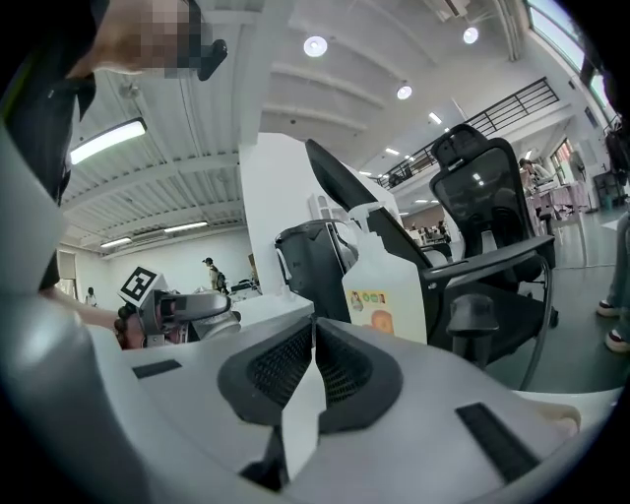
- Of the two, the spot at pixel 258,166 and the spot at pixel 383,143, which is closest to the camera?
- the spot at pixel 258,166
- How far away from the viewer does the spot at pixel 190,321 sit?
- 0.16m
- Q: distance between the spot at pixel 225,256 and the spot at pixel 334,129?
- 6.25m
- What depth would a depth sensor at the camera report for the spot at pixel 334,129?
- 5.09m
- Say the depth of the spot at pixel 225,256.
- 4.23m
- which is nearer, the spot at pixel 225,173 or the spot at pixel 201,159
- the spot at pixel 201,159
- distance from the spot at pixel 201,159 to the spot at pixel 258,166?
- 1.03m
